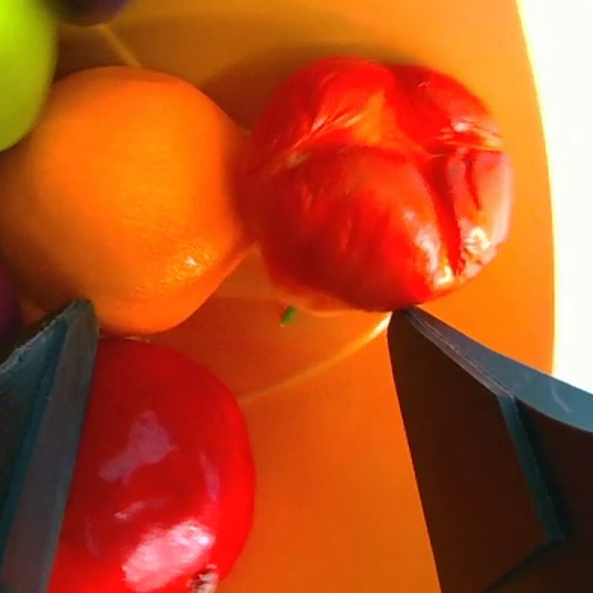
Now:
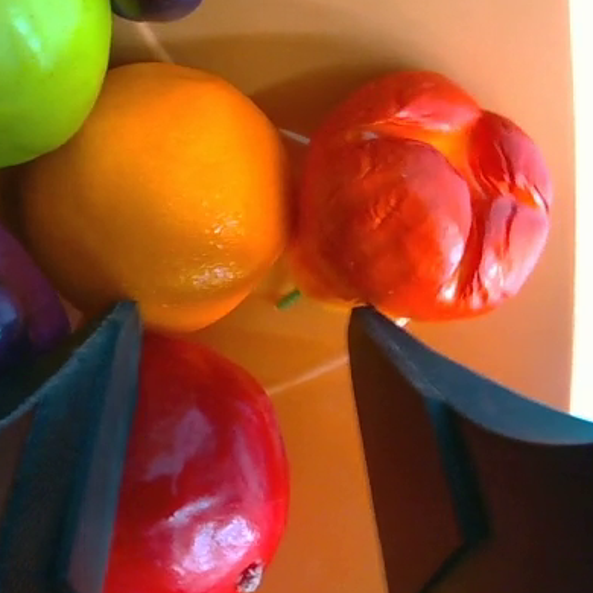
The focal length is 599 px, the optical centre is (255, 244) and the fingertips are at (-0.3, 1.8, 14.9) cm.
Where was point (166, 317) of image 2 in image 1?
[122, 316]
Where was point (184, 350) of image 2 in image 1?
[142, 350]
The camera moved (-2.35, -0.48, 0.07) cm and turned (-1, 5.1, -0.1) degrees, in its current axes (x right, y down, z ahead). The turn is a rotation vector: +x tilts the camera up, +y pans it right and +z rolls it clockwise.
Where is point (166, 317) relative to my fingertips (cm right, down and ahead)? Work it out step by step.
Same point in image 1: (122, 316)
Lens distortion: small
Corrected for the turn = (122, 316) rotated by (1, -5.1, 0.1) degrees = (65, 307)
Parallax in x = 65 - 166 = -101 px
Pixels from centre = 65 - 255 = -190 px
Depth = (focal length * move right - pixels from centre * move ahead) / parallax = (599 * (-2.35) - (-190) * 0.07) / (-101) = (-1407.65 - (-13.3)) / (-101) = -1394.35 / (-101) = 13.8 cm
Right of the camera = (x - centre x) * depth / focal length = (166 - 255) * 13.8 / 599 = -2.1 cm
Down from the camera = (y - centre y) * depth / focal length = (317 - 244) * 13.8 / 599 = 1.7 cm
Offset = (right, down, depth) - fingertips = (-2.1, 1.7, 13.8) - (-0.3, 1.8, 14.9) = (-1.8, -0.1, -1.1) cm
Between the fingers? yes
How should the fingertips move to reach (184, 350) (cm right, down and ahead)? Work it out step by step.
Same point in image 1: (142, 350)
Lens distortion: small
Corrected for the turn = (142, 350) rotated by (1, -5.1, 0.1) degrees = (86, 341)
Parallax in x = 86 - 184 = -98 px
Pixels from centre = 86 - 255 = -169 px
Depth = (focal length * move right - pixels from centre * move ahead) / parallax = (599 * (-2.35) - (-169) * 0.07) / (-98) = (-1407.65 - (-11.83)) / (-98) = -1395.82 / (-98) = 14.2 cm
Right of the camera = (x - centre x) * depth / focal length = (184 - 255) * 14.2 / 599 = -1.7 cm
Down from the camera = (y - centre y) * depth / focal length = (350 - 244) * 14.2 / 599 = 2.5 cm
Offset = (right, down, depth) - fingertips = (-1.7, 2.5, 14.2) - (-0.3, 1.8, 14.9) = (-1.4, 0.7, -0.7) cm
Between the fingers? yes
